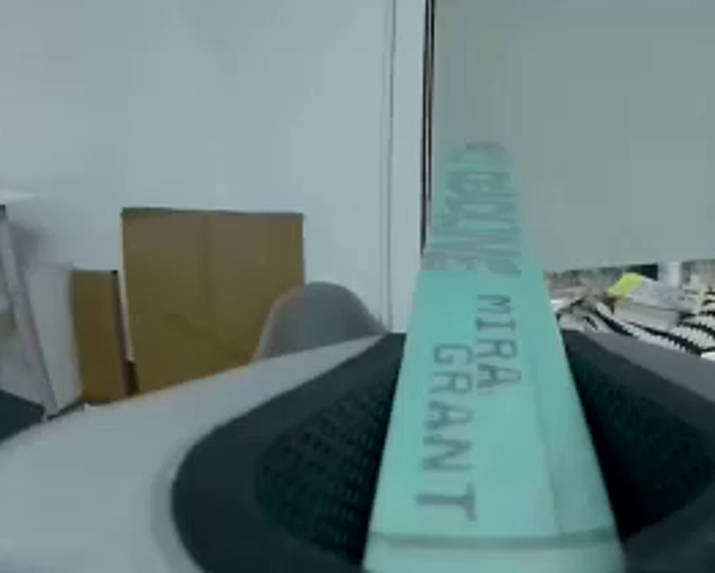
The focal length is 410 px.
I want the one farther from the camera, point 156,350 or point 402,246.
point 156,350
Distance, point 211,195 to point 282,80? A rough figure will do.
427 mm
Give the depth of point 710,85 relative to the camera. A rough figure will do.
1070 mm
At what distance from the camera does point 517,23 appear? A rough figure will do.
1143 mm
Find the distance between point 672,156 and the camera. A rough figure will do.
1200 mm
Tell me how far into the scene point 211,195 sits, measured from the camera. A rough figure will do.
1327 mm
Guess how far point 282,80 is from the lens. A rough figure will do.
1178 mm
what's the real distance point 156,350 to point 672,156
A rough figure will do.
1992 mm
